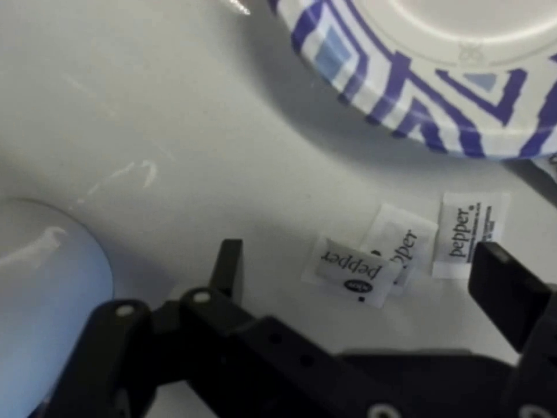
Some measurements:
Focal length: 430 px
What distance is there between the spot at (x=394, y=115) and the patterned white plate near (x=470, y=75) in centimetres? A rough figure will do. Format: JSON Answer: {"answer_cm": 4}
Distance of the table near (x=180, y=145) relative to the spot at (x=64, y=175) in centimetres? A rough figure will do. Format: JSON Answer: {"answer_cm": 5}
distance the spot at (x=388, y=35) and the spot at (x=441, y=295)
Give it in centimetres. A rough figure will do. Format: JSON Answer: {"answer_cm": 11}
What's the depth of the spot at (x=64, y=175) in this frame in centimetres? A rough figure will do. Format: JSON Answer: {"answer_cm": 18}
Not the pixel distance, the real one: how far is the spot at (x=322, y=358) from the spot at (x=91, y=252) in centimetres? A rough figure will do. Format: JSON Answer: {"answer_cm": 13}
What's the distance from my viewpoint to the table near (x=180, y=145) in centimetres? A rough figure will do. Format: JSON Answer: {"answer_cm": 17}
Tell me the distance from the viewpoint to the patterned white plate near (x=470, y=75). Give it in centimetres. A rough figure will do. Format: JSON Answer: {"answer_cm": 14}
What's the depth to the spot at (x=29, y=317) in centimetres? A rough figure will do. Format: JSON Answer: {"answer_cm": 14}
